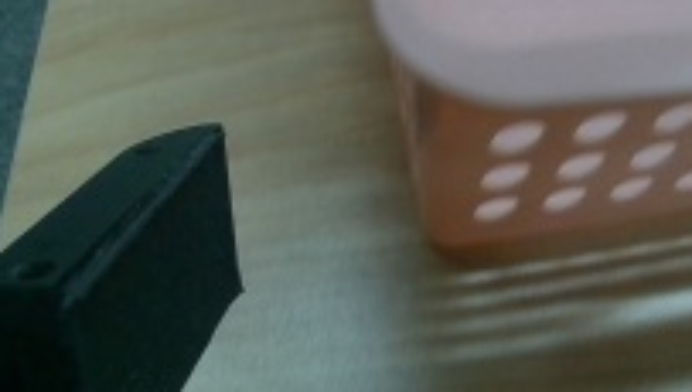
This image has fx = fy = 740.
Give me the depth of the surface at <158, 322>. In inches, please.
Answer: 3.3in
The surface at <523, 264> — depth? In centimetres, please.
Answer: 17.3cm
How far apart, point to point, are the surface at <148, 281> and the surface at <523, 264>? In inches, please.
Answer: 4.4in
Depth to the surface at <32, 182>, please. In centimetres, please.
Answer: 19.4cm
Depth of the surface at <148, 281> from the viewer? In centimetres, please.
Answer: 8.1cm
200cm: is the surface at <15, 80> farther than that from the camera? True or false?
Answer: False
